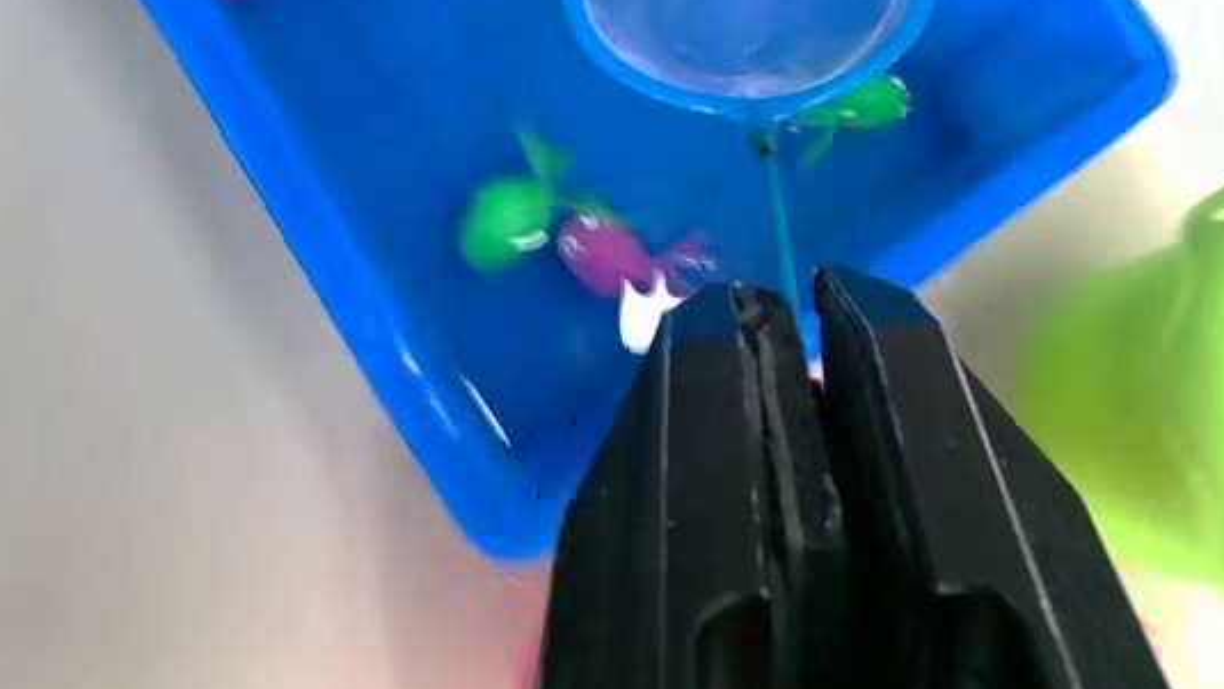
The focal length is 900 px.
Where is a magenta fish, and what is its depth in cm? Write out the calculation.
Position in the image: (609, 259)
Edge pixels: (556, 246), (695, 276)
Size in the image = sqrt((695 - 556)^2 + (276 - 246)^2) = 142 px
True size ≈ 3.6 cm
Depth = focal length * true size / size in the image = 900 * 3.6 / 142 = 22.8 cm
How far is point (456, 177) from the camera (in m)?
0.216
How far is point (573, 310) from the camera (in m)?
0.216
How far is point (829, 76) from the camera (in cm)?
18.1
